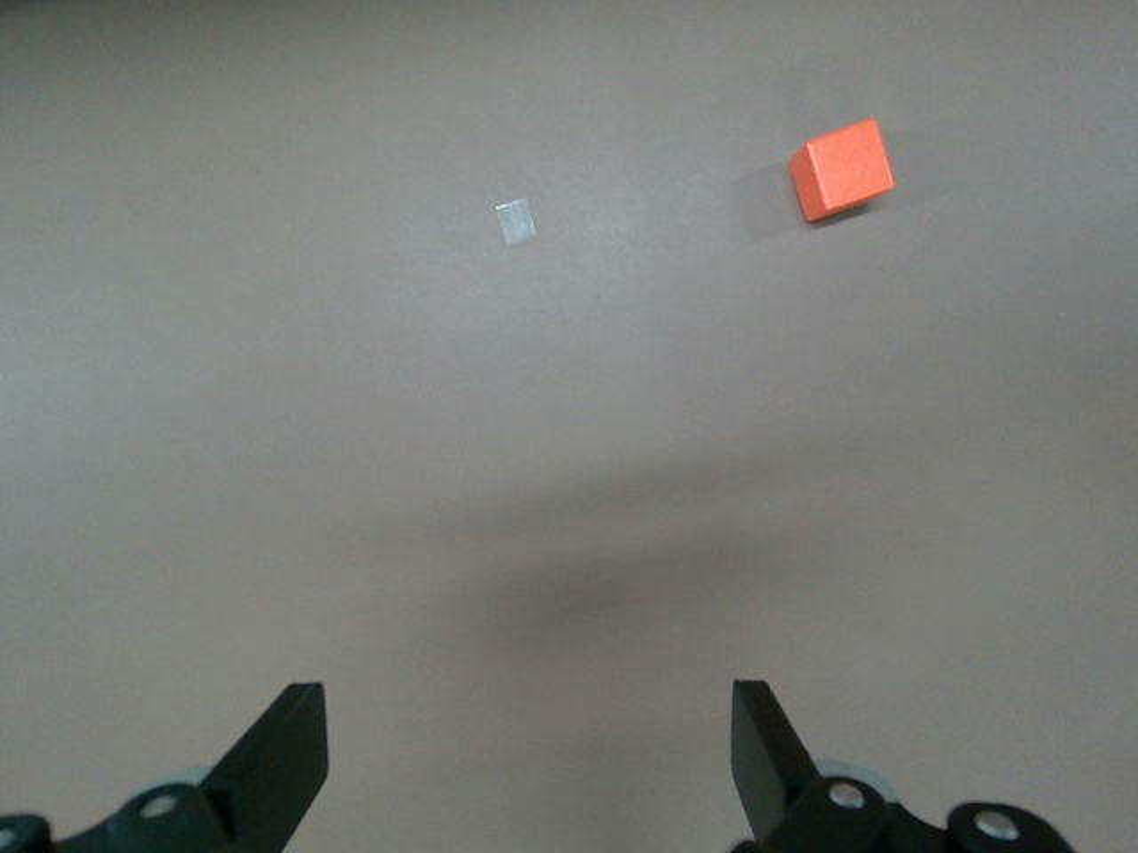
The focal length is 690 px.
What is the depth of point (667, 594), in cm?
56.3
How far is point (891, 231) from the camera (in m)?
0.523
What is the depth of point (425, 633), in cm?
57.4
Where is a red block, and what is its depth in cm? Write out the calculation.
Position in the image: (840, 169)
Edge pixels: (828, 134), (854, 204)
Span in the image = sqrt((854 - 828)^2 + (204 - 134)^2) = 75 px
Real span ≈ 5.1 cm
Depth = focal length * real span / span in the image = 690 * 5.1 / 75 = 46.9 cm
